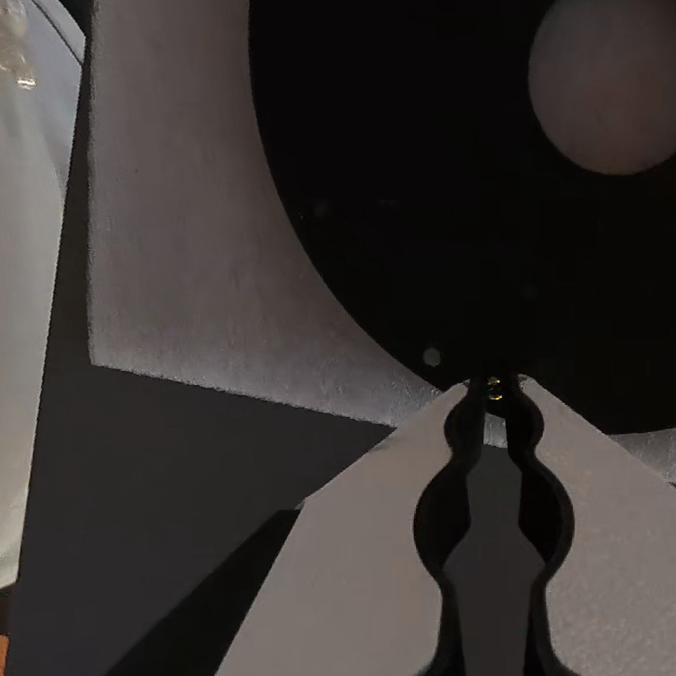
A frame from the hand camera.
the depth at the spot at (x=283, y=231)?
168 mm.

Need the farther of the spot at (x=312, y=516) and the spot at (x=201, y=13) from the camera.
The spot at (x=201, y=13).

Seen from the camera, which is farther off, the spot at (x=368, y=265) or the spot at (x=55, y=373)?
The spot at (x=55, y=373).

